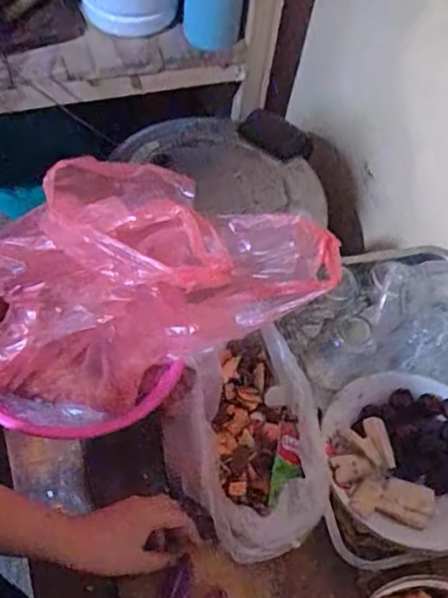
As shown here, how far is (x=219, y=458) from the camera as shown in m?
0.608

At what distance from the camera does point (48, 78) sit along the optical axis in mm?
1078

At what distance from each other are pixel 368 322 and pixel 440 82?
1.330ft

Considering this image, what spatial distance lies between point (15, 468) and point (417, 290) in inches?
20.26

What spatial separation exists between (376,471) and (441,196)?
43.5 cm

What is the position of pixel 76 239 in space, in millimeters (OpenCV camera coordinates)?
(-133, -49, 512)

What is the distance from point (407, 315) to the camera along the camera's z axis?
698 millimetres

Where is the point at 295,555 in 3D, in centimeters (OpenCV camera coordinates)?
(7.7, 28.0, 58.5)

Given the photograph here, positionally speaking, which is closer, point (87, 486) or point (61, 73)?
point (87, 486)

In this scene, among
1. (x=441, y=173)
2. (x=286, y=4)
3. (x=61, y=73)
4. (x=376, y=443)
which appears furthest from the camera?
(x=286, y=4)

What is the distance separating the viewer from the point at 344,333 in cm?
70.1

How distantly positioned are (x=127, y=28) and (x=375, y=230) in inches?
23.07

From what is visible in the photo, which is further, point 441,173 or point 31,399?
point 441,173

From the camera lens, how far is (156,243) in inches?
20.54

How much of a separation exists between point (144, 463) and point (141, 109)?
81.2 centimetres

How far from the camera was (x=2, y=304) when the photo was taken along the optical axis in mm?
536

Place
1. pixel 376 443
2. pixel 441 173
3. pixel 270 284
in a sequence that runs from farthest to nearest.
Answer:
pixel 441 173 > pixel 376 443 > pixel 270 284

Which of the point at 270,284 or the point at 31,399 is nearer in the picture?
the point at 270,284

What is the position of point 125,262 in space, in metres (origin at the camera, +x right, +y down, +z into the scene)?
(-0.085, -0.027, 0.486)

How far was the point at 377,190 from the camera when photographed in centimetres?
100.1

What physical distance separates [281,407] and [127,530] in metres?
0.236

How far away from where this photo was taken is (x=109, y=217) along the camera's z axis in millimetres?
507

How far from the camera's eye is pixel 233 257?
52.9 centimetres
